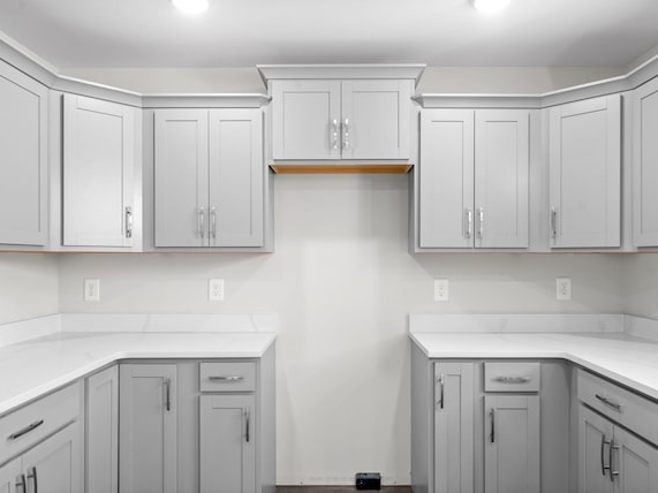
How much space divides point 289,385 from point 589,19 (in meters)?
2.50

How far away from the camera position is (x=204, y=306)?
2657 mm

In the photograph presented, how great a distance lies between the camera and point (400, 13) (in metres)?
2.01

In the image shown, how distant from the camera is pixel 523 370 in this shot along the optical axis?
205 cm

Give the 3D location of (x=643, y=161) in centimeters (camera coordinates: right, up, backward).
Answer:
(146, 39, -197)

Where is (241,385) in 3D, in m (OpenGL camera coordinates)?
(-0.41, -0.66, -2.08)

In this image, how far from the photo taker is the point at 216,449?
2.07 meters

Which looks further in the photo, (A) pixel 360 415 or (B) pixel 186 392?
(A) pixel 360 415

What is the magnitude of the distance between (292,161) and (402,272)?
3.08 feet

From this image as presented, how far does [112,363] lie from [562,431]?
7.03ft

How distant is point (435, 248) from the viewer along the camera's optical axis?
2.33 metres

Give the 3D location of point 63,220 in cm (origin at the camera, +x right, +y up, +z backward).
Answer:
(-132, 13, -221)

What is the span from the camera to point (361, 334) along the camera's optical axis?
8.65ft

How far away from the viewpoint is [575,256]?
102 inches

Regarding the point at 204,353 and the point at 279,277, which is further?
the point at 279,277

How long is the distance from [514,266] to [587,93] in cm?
101

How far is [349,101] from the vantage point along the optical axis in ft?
7.51

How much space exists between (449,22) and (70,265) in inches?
99.8

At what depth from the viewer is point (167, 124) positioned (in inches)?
93.2

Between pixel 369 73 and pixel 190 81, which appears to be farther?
pixel 190 81

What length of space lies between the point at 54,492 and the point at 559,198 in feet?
8.47
